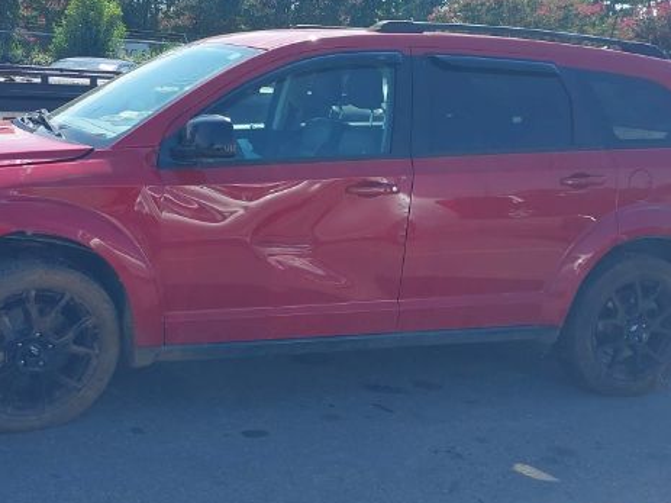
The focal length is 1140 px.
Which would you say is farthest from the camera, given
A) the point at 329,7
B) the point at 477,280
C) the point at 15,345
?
the point at 329,7

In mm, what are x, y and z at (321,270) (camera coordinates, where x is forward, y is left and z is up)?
(5601, 72, -93)

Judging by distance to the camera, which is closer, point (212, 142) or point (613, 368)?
point (212, 142)

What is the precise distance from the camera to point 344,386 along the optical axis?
6292 millimetres

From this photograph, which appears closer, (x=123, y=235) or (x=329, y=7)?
(x=123, y=235)

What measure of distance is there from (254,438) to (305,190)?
1.21m

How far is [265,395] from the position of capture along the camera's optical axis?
6.06m

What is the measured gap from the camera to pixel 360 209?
5618mm

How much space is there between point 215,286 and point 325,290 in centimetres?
57

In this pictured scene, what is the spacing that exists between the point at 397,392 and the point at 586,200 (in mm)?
1456

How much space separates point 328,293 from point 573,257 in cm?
144

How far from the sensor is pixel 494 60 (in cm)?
616

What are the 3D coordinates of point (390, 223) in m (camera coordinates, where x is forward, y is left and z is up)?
(5.70, -0.27, 0.14)

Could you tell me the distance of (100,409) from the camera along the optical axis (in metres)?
5.57

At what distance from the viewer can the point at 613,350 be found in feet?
21.2

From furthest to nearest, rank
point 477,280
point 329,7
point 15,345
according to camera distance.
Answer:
point 329,7 → point 477,280 → point 15,345

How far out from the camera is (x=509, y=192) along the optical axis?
598cm

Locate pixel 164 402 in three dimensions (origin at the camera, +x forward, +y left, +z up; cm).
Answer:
(579, 87, -77)

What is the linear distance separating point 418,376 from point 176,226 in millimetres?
1973

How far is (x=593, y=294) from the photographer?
20.8ft

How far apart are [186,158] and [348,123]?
91cm

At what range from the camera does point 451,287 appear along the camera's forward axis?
594cm
